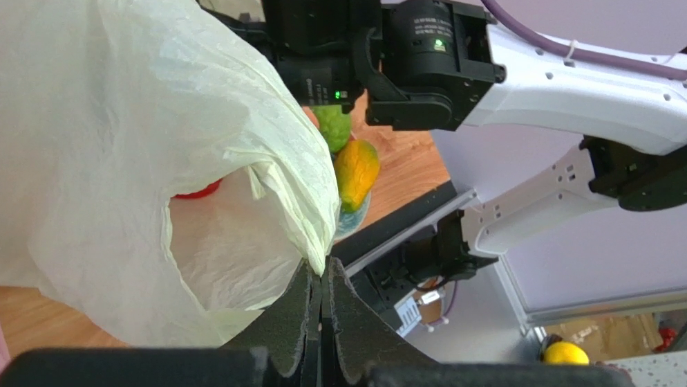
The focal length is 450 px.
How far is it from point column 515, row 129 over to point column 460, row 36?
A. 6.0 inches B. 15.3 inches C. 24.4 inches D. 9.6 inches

C.

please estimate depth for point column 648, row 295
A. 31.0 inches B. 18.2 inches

A.

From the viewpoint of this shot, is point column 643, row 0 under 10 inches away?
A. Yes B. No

B.

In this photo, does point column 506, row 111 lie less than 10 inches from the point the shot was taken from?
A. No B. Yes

A.

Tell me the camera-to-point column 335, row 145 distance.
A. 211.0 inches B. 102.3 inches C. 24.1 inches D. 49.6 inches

C.

